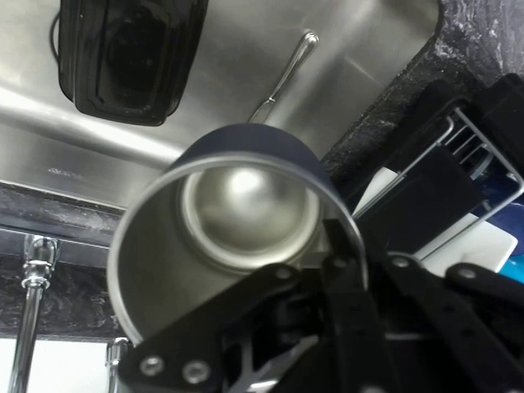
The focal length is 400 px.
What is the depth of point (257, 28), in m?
0.497
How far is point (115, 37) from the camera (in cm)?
42.8
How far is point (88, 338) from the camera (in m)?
0.527
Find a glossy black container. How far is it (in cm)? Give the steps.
Location: (127, 40)
Edges: (59, 62), (192, 62)
Size in pixels = 192 - 59 = 133 px
Real size ≈ 15.7 cm
Depth = focal length × real size / size in pixels = 400 × 15.7 / 133 = 47.2 cm
